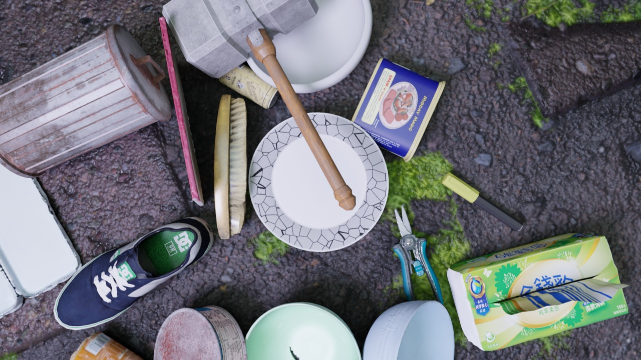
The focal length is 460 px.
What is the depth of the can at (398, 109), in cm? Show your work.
Edge pixels: (414, 71), (379, 146)
Actual span ~ 11.2 cm
Span in the image = sqrt((414 - 379)**2 + (146 - 71)**2) = 83 px
Distance = focal length * actual span / span in the image = 460 * 11.2 / 83 = 62.1 cm
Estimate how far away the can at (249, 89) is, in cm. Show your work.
Edge pixels: (228, 72), (276, 100)
Actual span ~ 7.7 cm
Span in the image = sqrt((276 - 228)**2 + (100 - 72)**2) = 56 px
Distance = focal length * actual span / span in the image = 460 * 7.7 / 56 = 63.2 cm
